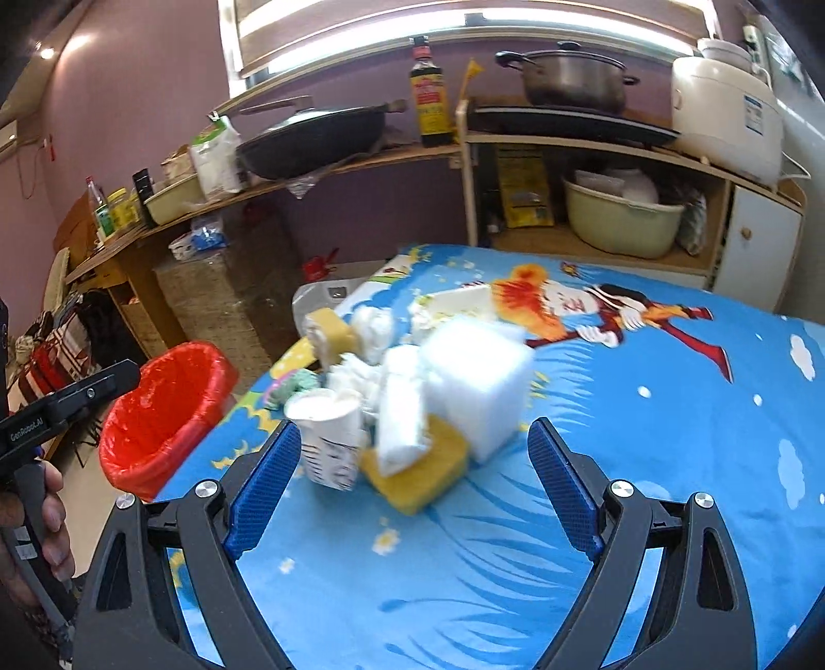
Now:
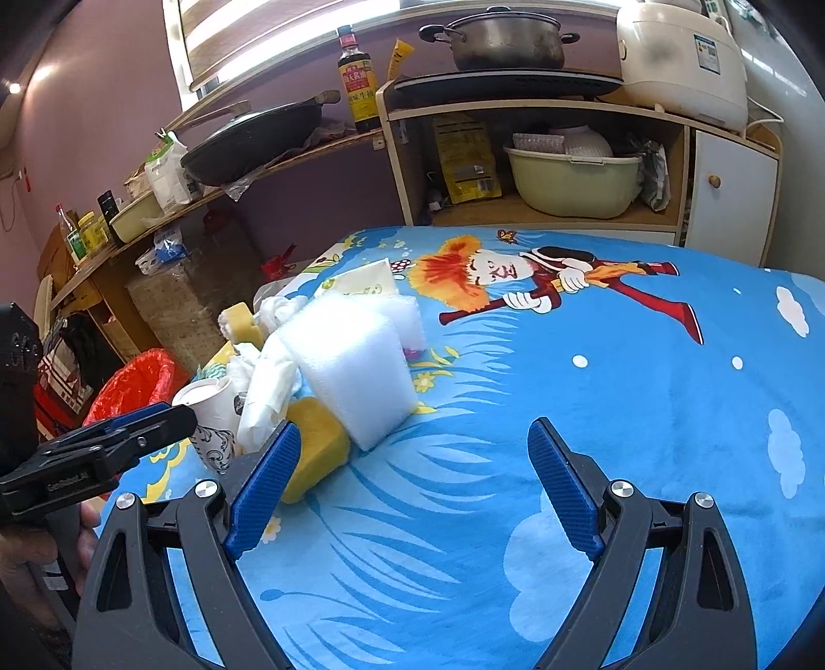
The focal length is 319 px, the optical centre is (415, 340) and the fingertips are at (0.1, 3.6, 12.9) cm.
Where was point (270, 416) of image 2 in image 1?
[420, 434]
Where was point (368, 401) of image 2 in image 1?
[498, 421]
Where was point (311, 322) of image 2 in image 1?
[451, 343]
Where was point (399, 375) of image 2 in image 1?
[523, 398]
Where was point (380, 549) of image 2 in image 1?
[503, 551]
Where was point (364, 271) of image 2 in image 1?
[464, 293]
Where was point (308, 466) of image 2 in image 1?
[437, 481]
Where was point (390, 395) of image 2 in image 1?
[511, 415]
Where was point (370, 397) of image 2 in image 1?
[503, 417]
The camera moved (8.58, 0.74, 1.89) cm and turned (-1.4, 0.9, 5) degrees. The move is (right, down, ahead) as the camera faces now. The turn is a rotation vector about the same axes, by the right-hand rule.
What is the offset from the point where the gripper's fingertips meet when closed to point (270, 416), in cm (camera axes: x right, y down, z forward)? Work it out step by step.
Match in image 1: (420, 434)
Lens distortion: too large to triangulate
Estimated depth ≈ 16.2 cm
Right of the camera ≈ -8.1 cm
Down from the camera ≈ 4.2 cm
From the fingertips = (right, down, depth) − fingertips = (-8.1, 4.2, 16.2) − (0.1, 3.6, 12.9) = (-8.2, 0.6, 3.3) cm
Would the fingertips close on that exact spot? no
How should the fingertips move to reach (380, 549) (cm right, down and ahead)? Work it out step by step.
Match in image 1: (503, 551)
Lens distortion: too large to triangulate
Estimated depth ≈ 15.3 cm
Right of the camera ≈ -2.0 cm
Down from the camera ≈ 12.0 cm
From the fingertips = (right, down, depth) − fingertips = (-2.0, 12.0, 15.3) − (0.1, 3.6, 12.9) = (-2.1, 8.4, 2.4) cm
Would the fingertips close on that exact spot? no
